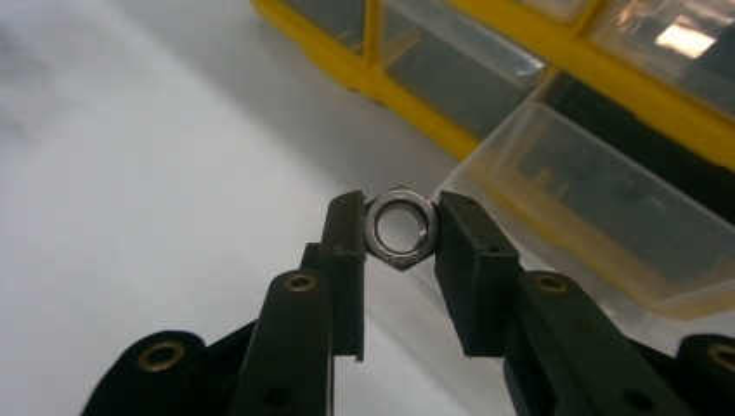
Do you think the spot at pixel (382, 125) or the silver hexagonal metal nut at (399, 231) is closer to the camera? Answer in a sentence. Weighing the spot at pixel (382, 125) against the silver hexagonal metal nut at (399, 231) for camera distance, the nearer is the silver hexagonal metal nut at (399, 231).
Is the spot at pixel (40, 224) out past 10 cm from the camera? yes
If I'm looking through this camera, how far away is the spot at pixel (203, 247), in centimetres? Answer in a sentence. The camera is separated from the spot at pixel (203, 247) by 24.0 cm.
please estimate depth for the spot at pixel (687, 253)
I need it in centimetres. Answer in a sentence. The spot at pixel (687, 253) is at a depth of 17.5 cm.
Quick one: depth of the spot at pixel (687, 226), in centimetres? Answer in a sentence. In camera coordinates, the spot at pixel (687, 226) has a depth of 16.3 cm.
